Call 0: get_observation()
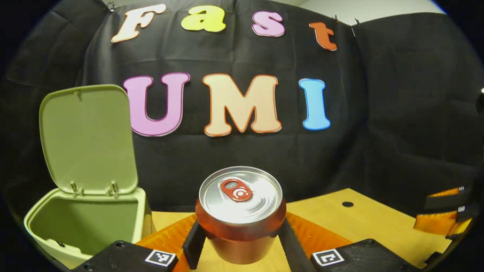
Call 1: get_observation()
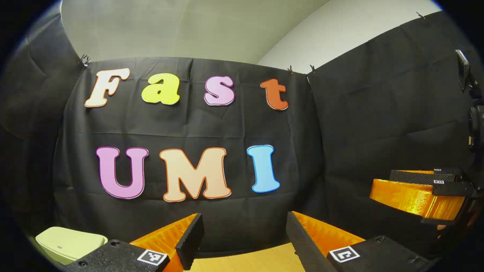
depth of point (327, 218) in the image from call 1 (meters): 0.771
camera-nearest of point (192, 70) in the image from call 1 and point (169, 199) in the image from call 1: point (169, 199) in the image from call 1
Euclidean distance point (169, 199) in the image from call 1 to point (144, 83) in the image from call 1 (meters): 0.739
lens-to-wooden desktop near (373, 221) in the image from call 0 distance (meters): 0.382
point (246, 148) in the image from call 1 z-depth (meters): 0.870
